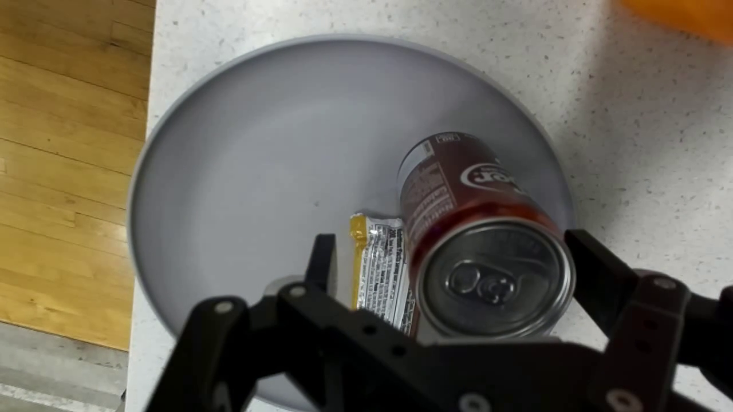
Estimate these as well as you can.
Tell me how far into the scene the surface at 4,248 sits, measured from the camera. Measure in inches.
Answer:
51.8 inches or so.
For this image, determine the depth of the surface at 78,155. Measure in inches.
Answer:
46.4 inches from the camera.
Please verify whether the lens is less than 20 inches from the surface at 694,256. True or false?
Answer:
true
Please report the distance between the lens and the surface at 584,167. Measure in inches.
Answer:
The depth is 9.3 inches.
